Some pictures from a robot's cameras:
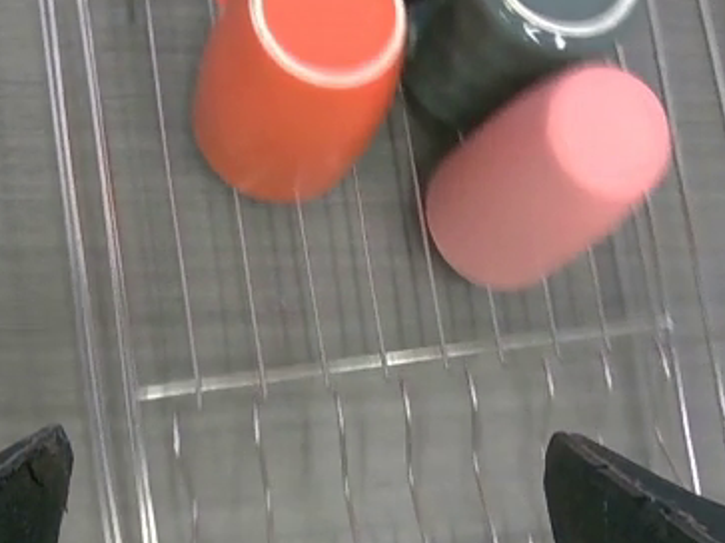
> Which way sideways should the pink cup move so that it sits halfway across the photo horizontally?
left
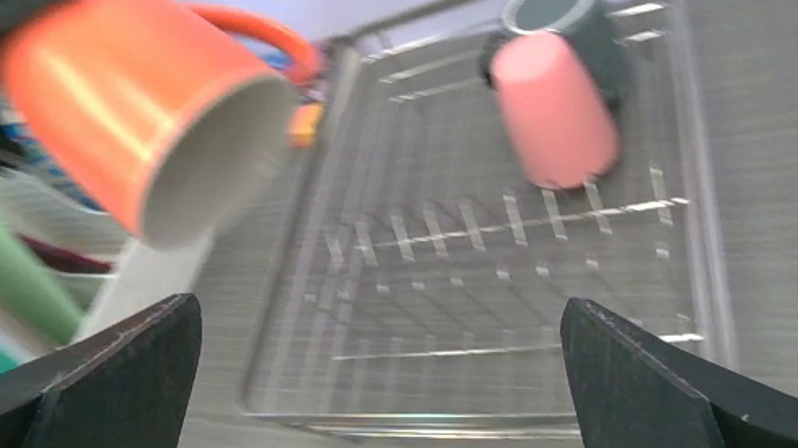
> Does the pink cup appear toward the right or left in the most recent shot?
right
